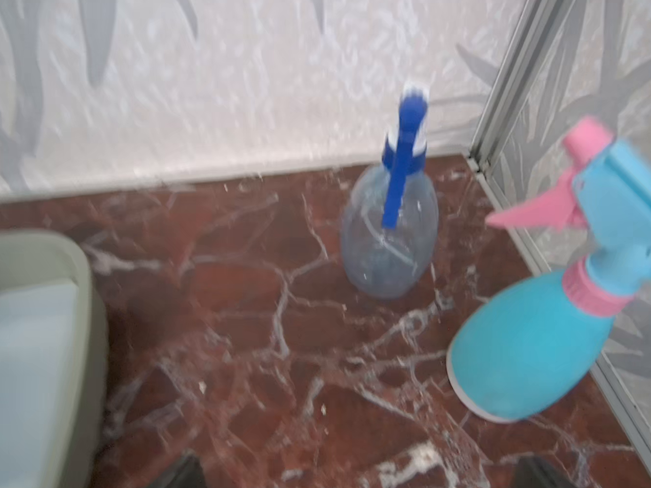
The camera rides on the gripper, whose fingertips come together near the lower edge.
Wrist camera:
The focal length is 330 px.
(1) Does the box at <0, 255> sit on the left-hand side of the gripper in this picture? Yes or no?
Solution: Yes
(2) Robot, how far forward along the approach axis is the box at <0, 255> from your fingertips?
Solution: 7.2 inches
